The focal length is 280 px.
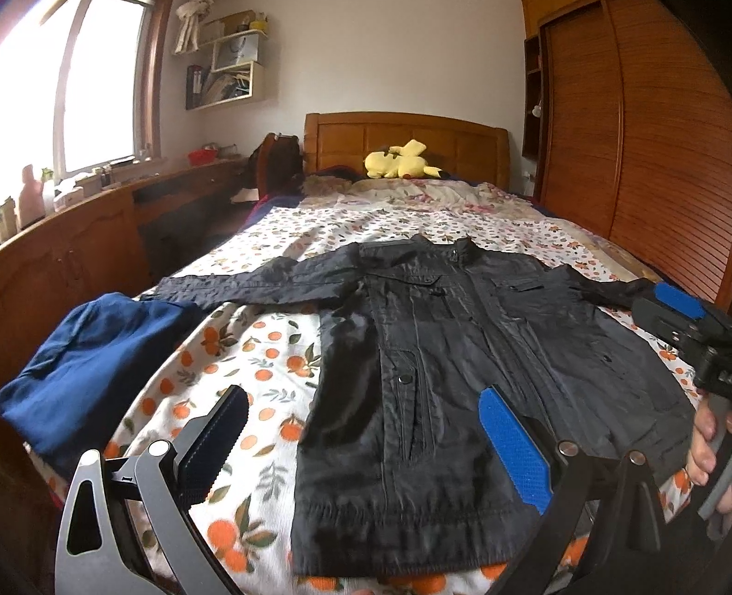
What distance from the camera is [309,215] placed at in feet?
3.55

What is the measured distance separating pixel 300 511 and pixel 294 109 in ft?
7.46

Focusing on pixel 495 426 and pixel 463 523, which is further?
pixel 463 523

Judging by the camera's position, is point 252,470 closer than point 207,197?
Yes

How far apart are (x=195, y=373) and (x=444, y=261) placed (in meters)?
0.54

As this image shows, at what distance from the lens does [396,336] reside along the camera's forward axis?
38.0cm

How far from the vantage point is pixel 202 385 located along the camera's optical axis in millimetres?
283

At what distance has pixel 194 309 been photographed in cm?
38.4

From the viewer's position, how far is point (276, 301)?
0.43 metres

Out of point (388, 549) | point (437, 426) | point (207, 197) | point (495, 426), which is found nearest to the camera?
point (495, 426)

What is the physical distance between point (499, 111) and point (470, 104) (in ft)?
0.79

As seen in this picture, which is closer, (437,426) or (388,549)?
(388,549)

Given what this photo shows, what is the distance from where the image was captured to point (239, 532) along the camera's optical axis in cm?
13.7

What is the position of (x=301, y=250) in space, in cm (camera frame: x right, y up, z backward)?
(-15.4, 11.4, -65.9)

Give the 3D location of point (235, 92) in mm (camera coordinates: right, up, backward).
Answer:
(-924, 1483, -1481)

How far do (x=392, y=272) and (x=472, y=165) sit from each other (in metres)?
1.69

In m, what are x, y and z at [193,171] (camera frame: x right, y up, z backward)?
(-0.944, 0.707, -1.242)

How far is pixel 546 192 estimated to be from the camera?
1.48 m

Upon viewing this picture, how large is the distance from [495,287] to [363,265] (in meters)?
0.27

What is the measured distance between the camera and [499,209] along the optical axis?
4.443 feet

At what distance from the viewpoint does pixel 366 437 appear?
233 mm

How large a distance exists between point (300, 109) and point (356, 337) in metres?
2.06

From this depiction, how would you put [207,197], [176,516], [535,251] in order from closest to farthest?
[176,516] < [535,251] < [207,197]
